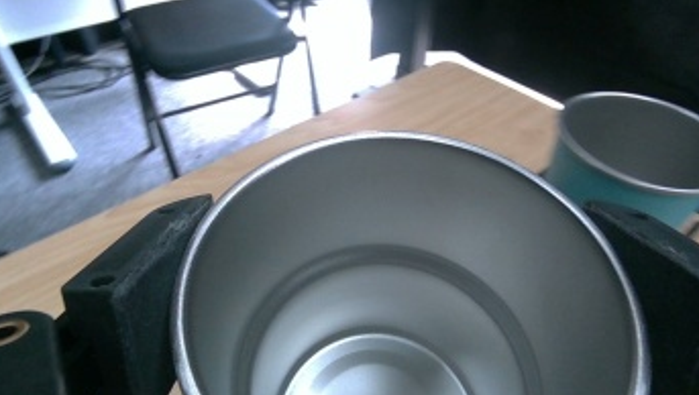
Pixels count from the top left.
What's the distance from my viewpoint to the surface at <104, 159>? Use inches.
The depth is 55.1 inches.

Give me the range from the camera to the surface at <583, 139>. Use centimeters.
Close to 25.9 centimeters.

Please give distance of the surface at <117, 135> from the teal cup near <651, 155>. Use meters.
Somewhere around 1.581 meters.

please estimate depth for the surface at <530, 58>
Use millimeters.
Estimated at 1395 millimeters.

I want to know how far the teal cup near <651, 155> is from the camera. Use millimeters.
About 250 millimeters from the camera.

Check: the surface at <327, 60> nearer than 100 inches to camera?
yes

